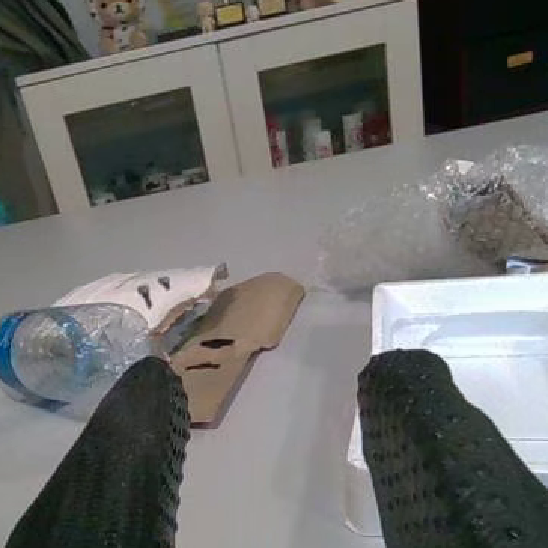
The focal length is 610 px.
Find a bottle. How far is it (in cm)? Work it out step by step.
Location: (53, 356)
Edge pixels: (57, 308), (65, 404)
Span in pixels = √((65 - 57)² + (404 - 308)²) = 96 px
Physical span ≈ 5.2 cm
Depth = focal length · physical span / span in pixels = 610 · 5.2 / 96 = 33.0 cm
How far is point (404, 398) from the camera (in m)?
0.083
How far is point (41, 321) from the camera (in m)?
0.334
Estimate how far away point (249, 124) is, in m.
1.147
